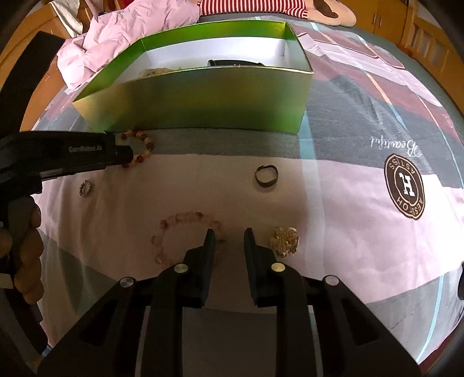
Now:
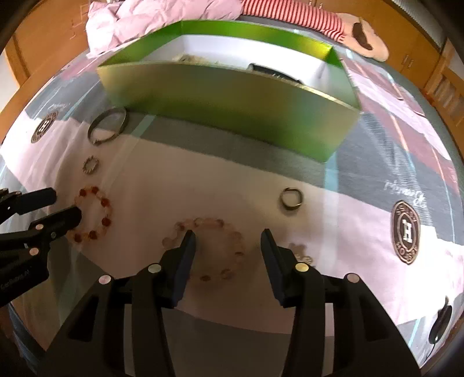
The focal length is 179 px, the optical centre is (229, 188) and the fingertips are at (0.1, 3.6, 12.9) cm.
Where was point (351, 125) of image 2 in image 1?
[309, 90]
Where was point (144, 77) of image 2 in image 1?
[117, 99]
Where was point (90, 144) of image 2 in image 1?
[82, 171]
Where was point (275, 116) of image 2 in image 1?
[239, 101]
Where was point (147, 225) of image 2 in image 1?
[137, 229]
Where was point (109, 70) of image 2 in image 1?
[84, 102]
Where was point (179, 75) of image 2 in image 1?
[146, 89]
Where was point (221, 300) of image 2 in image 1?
[212, 287]
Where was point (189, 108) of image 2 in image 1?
[159, 117]
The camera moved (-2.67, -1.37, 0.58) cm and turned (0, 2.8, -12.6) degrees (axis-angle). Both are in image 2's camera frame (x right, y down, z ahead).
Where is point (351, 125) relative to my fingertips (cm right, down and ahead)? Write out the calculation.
In image 1: (309, 90)
Lens distortion: too large to triangulate
Depth by eye ≈ 11.3 cm
Right of the camera ≈ 9.8 cm
Down from the camera ≈ -5.1 cm
Offset = (right, down, depth) − fingertips = (9.8, -5.1, 11.3) − (0.1, 3.6, 12.9) = (9.7, -8.7, -1.6) cm
Between the fingers? no
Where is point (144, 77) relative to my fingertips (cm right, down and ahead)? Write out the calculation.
In image 1: (117, 99)
Lens distortion: too large to triangulate
Depth by eye ≈ 13.5 cm
Right of the camera ≈ -8.3 cm
Down from the camera ≈ -10.9 cm
Offset = (right, down, depth) − fingertips = (-8.3, -10.9, 13.5) − (0.1, 3.6, 12.9) = (-8.4, -14.5, 0.6) cm
Between the fingers? no
